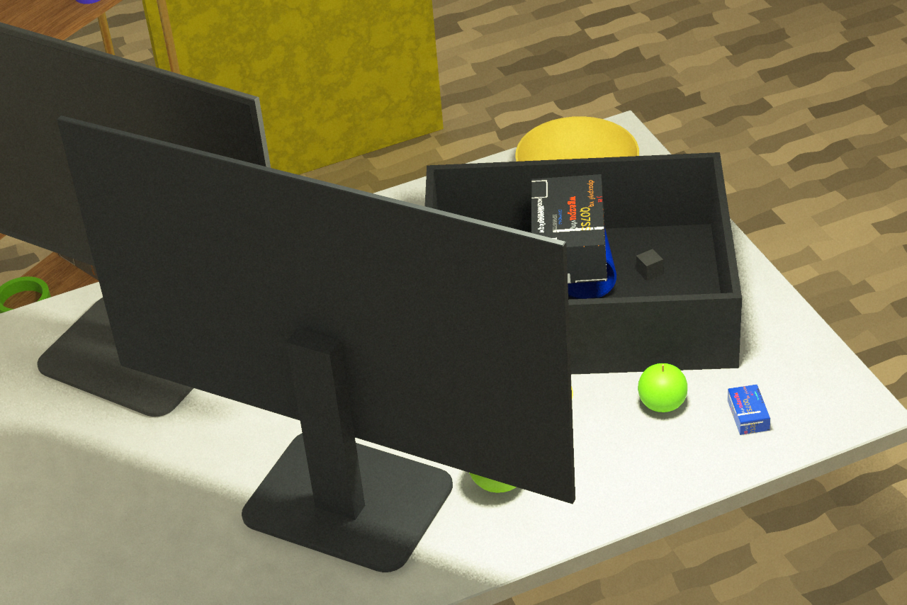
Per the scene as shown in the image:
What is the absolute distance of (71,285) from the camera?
10.699 feet

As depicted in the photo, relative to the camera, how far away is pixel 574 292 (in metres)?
2.463

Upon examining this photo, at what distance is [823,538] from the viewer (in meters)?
3.055

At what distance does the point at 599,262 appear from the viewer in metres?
2.339

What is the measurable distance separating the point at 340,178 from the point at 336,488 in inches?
70.72

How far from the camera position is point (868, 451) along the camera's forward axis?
224.8cm

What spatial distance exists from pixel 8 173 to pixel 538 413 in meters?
0.802

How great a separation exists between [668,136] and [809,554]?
1184mm

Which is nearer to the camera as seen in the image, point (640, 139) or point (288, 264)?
point (288, 264)

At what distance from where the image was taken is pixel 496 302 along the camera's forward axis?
6.144ft

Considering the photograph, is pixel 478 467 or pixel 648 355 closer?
pixel 478 467

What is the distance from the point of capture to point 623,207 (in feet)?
8.354

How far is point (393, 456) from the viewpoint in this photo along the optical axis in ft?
7.409

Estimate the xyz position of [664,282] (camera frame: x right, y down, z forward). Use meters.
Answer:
(0.285, -0.027, 2.477)

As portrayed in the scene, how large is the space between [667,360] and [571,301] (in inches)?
6.16

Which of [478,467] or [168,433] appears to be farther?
[168,433]

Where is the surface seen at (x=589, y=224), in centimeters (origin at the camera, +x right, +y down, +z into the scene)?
(17.4, -10.0, 235.6)

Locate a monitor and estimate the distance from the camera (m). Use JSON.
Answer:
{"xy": [335, 332], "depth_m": 2.020}
